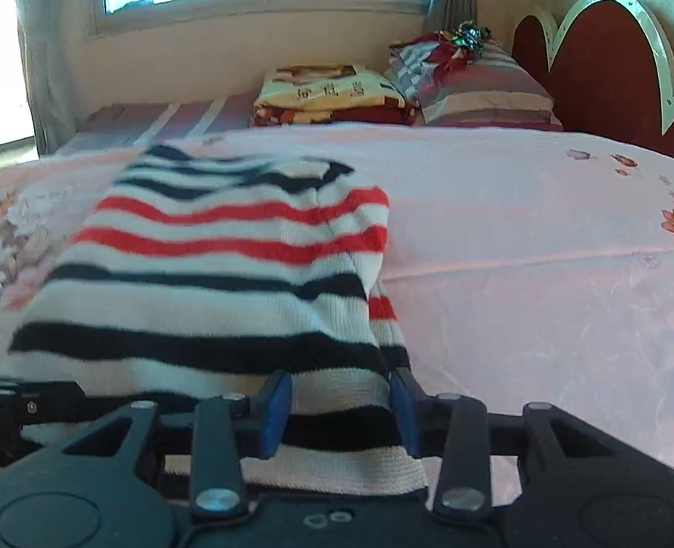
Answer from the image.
Guess how far the red scalloped headboard is from the lens. I need it in centimeters. (Use 'not visible' if it's out of view.) Answer: About 99.6 cm.
In three-dimensional space, how far apart are the point at (609, 366) and the sweater at (219, 260) in centimeters? (Use 'not visible' if it's out of view.) Answer: About 23.7 cm.
how far between the striped pillow at (482, 87) and the point at (556, 76)
I need it in centimeters. (Use 'not visible' if it's out of view.) Answer: About 50.3 cm.
